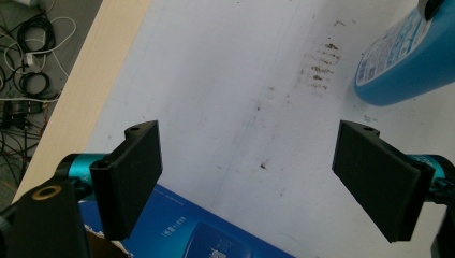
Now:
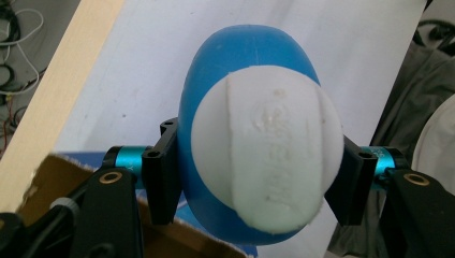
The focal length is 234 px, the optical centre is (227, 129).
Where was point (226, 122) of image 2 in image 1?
moved
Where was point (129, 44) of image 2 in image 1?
[160, 46]
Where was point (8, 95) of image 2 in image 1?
[44, 102]
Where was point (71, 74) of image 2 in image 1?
[94, 85]
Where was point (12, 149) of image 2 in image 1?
[31, 174]
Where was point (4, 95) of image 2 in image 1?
[41, 102]
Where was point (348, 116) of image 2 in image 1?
out of view
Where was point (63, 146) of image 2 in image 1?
hidden
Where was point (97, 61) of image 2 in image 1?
[122, 69]
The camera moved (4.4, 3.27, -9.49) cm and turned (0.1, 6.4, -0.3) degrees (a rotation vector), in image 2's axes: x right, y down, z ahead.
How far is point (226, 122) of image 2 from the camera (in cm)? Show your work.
Match in image 1: it moved, so can't triangulate
Estimated depth ≈ 6.1 cm
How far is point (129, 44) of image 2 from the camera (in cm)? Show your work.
Match in image 1: (160, 46)
Lens distortion: small
Without the rotation = (160, 46) rotated by (-0.1, -6.4, 0.3) degrees = (131, 43)
Shift in x = 131 − 129 = 2 px, too small to triangulate
Estimated depth ≈ 42.0 cm
